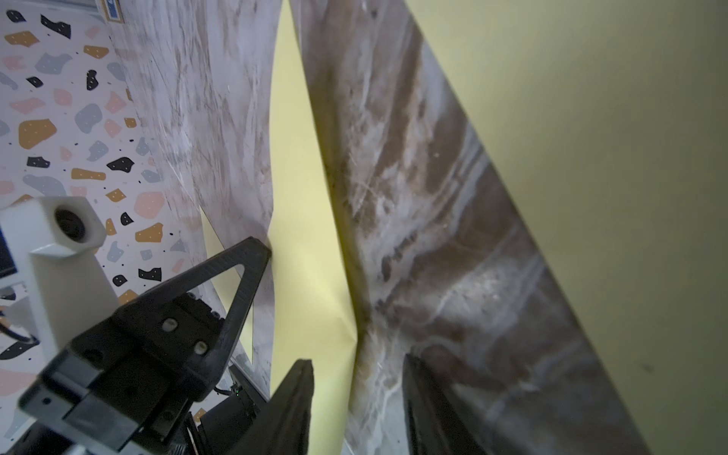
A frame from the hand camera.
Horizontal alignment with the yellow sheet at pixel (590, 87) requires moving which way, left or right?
Right.

